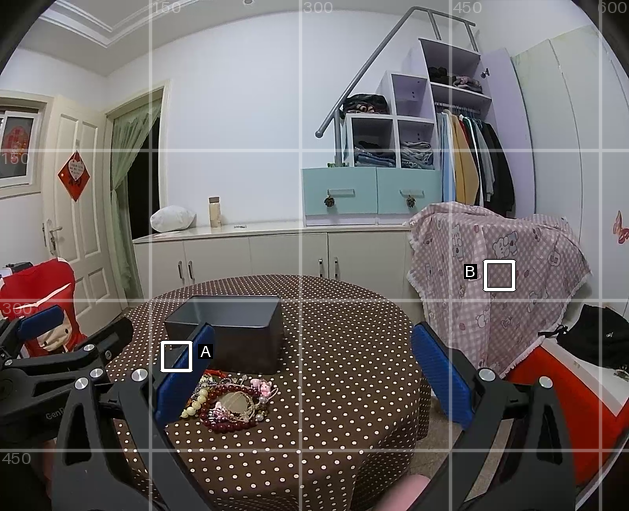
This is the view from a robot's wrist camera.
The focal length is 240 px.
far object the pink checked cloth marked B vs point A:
the pink checked cloth marked B
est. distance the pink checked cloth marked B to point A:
88.3 cm
